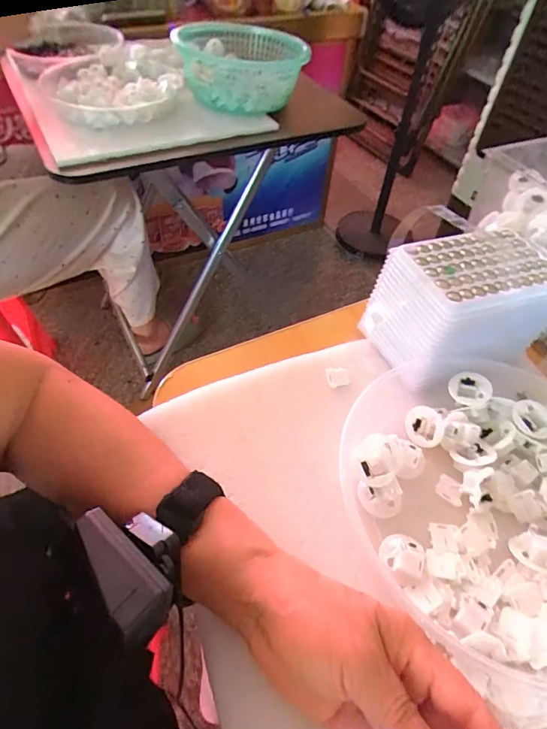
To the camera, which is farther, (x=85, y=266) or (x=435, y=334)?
(x=85, y=266)

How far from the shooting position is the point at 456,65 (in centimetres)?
185.8

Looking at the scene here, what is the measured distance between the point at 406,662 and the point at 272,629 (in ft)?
0.225

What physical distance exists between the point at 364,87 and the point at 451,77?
0.403 meters

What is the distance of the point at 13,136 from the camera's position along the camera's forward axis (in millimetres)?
1111

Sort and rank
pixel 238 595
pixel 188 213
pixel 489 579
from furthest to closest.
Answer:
pixel 188 213, pixel 489 579, pixel 238 595

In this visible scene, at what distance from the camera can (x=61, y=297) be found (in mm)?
1384

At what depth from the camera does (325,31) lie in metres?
1.294

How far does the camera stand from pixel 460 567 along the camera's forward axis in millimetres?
290

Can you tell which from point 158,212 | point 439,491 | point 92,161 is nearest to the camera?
point 439,491

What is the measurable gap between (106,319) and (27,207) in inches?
23.04

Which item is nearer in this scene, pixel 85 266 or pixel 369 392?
pixel 369 392

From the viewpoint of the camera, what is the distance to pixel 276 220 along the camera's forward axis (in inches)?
62.92

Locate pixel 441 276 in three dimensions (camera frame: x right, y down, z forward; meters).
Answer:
(0.136, -0.072, 0.353)

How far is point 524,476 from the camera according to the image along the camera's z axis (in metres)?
0.334

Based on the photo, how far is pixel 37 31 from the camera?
3.173 ft

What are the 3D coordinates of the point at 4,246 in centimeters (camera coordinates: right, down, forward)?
(-49.6, -21.9, 80.4)

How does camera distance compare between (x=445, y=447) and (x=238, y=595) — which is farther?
(x=445, y=447)

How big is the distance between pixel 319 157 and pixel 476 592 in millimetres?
1529

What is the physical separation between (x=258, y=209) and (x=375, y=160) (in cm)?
76.9

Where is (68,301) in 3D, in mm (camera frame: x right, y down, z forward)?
(-653, -200, 1389)

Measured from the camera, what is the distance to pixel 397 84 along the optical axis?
241.4cm

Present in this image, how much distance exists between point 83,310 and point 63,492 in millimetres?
1241
